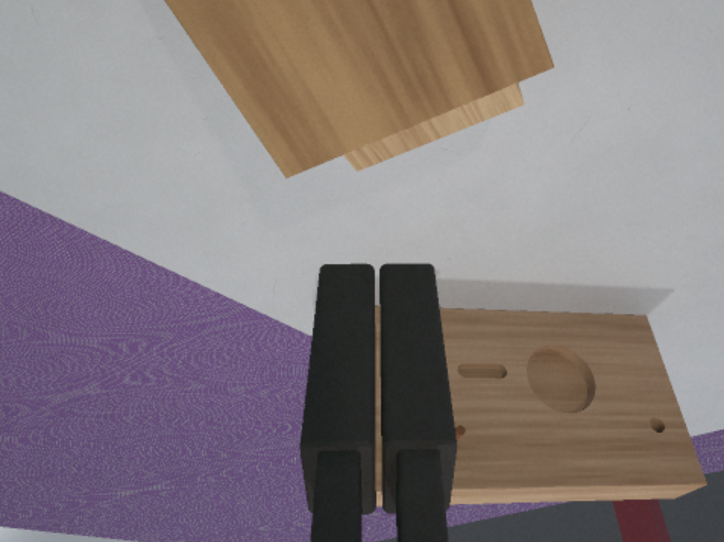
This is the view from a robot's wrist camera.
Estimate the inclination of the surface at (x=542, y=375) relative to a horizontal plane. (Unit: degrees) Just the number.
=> 90
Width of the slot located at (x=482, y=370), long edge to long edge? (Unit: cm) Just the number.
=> 1
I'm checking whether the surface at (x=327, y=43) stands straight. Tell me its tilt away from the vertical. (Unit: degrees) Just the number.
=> 71
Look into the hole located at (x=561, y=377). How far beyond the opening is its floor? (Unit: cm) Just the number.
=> 1
